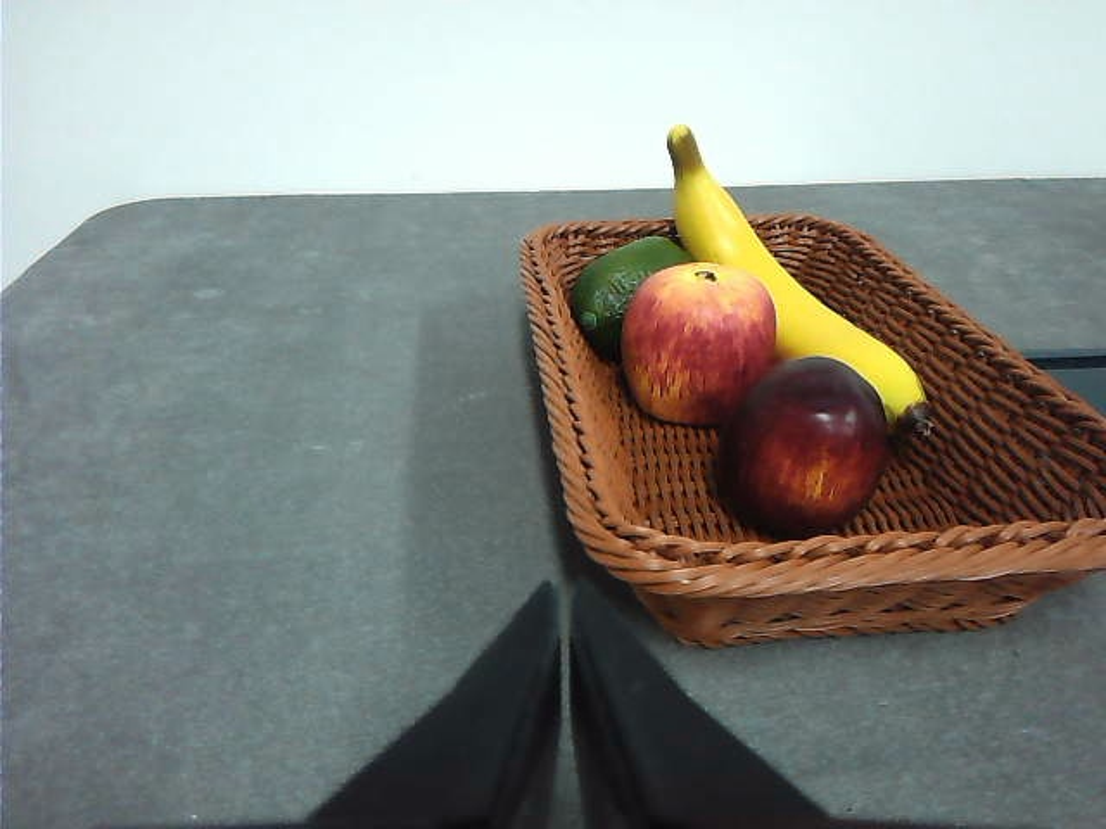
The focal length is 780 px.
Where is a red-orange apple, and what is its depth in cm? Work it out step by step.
Position in the image: (700, 318)
Opposite edges: (698, 263), (698, 423)
Size in pixels = 423 − 263 = 160 px
Actual size ≈ 7.3 cm
Distance = focal length × actual size / size in pixels = 780 × 7.3 / 160 = 35.6 cm
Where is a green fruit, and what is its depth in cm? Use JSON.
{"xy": [605, 285], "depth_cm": 39.9}
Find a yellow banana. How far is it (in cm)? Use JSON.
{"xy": [716, 232], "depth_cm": 41.4}
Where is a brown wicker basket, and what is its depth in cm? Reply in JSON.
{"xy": [923, 562], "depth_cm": 22.1}
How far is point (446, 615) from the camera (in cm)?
28.1
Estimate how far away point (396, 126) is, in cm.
68.0
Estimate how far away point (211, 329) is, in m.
0.471
